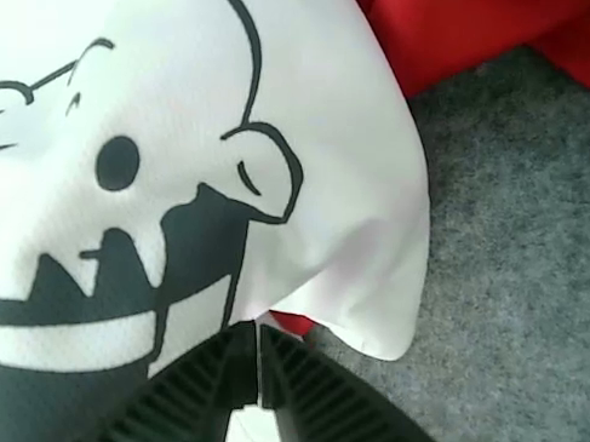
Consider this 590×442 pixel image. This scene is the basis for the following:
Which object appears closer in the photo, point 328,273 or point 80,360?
point 80,360

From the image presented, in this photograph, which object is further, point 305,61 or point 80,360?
point 305,61

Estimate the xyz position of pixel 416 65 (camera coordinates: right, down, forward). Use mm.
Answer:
(35, -45, 162)

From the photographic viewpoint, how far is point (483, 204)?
0.188 metres

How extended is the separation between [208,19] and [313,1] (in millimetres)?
26

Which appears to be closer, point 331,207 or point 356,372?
point 331,207

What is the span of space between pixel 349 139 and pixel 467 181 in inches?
2.71

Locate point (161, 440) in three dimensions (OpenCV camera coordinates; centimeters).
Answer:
(-2.1, 3.5, 8.5)

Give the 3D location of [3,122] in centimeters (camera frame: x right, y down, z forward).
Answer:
(-7.4, -2.5, 14.0)

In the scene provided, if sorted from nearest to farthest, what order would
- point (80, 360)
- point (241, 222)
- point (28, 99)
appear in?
point (80, 360) < point (241, 222) < point (28, 99)

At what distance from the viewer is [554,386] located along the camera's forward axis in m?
0.195

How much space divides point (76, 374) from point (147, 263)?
25 mm

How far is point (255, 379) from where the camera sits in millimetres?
119

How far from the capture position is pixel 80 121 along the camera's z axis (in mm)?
111

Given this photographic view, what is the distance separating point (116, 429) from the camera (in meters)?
0.087

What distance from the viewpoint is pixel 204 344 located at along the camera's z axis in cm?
11.7

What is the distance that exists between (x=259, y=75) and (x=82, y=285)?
59mm

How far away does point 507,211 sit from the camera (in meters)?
0.187

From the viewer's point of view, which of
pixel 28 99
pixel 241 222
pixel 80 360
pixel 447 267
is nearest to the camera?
pixel 80 360

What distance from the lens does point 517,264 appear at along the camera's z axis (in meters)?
0.189

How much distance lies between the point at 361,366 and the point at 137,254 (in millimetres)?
119

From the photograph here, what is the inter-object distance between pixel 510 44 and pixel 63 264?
0.132 m

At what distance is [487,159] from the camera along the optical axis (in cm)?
18.5
